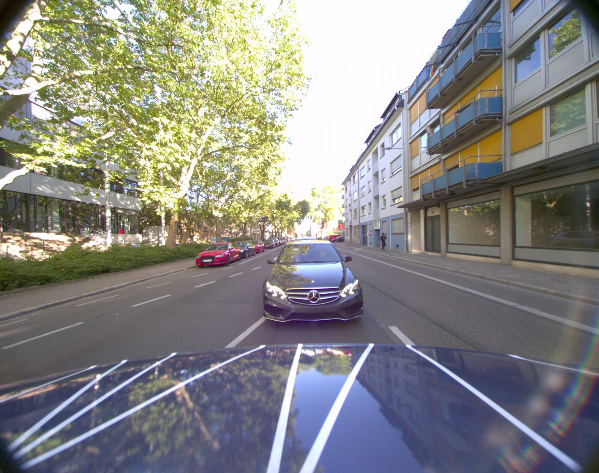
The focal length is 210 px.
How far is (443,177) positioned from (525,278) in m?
5.76

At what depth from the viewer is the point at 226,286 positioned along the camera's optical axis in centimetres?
759

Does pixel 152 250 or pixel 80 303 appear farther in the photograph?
pixel 152 250

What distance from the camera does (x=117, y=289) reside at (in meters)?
7.54

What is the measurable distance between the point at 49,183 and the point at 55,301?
63.9 ft

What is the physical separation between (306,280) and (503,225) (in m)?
10.2

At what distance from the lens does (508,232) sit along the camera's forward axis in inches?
350

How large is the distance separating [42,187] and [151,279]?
58.9ft

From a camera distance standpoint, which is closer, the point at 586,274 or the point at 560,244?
the point at 586,274

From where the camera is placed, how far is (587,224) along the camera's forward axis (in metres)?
12.7

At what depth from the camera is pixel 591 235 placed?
14.7m

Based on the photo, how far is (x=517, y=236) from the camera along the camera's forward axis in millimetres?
8728

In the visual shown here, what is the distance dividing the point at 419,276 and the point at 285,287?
7.43 metres

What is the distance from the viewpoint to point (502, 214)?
9131 millimetres

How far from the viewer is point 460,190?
32.2 feet

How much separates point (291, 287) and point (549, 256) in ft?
32.4

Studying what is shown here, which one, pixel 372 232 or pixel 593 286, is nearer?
pixel 593 286

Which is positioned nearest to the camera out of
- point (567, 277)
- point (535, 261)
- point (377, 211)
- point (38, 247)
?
point (567, 277)

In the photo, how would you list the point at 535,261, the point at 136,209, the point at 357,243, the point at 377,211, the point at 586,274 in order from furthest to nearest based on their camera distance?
the point at 357,243, the point at 136,209, the point at 377,211, the point at 535,261, the point at 586,274

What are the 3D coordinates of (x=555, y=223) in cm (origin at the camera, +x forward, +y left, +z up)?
(1268, -1535, 92)

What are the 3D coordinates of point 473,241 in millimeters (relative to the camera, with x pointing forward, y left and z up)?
(12759, -10483, -165)

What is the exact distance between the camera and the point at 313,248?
5.50m

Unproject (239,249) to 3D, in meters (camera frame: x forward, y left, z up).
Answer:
(15.42, 4.46, -0.79)
